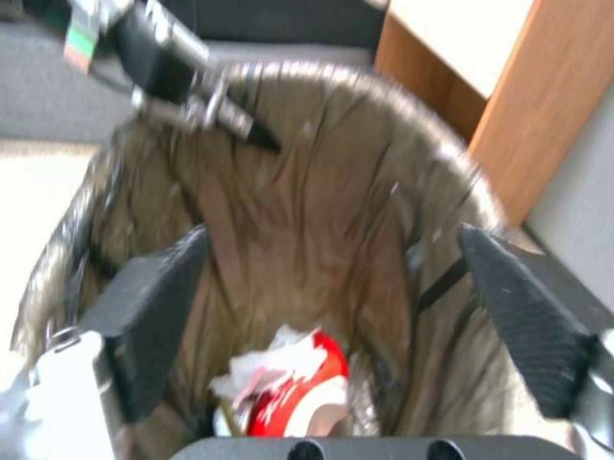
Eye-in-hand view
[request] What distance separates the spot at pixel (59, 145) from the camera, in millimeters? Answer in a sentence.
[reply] The z-distance from the camera to the spot at pixel (59, 145) is 725 mm.
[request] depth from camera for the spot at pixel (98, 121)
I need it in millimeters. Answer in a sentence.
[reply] In camera coordinates, the spot at pixel (98, 121) has a depth of 717 mm.
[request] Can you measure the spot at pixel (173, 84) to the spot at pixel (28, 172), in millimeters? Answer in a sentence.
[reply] Measured point to point, the spot at pixel (173, 84) and the spot at pixel (28, 172) are 668 mm apart.
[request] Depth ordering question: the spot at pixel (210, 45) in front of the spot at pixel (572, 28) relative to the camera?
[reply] No
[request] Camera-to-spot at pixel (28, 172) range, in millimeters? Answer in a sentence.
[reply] The depth of the spot at pixel (28, 172) is 664 mm.
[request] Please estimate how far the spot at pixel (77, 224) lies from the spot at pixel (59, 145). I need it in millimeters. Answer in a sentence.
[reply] The spot at pixel (59, 145) lies at a distance from the spot at pixel (77, 224) of about 653 mm.
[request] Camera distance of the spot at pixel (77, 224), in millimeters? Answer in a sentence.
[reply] From the look of it, the spot at pixel (77, 224) is 234 mm from the camera.
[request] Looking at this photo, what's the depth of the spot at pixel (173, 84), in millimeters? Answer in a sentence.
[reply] The distance from the camera to the spot at pixel (173, 84) is 223 mm.
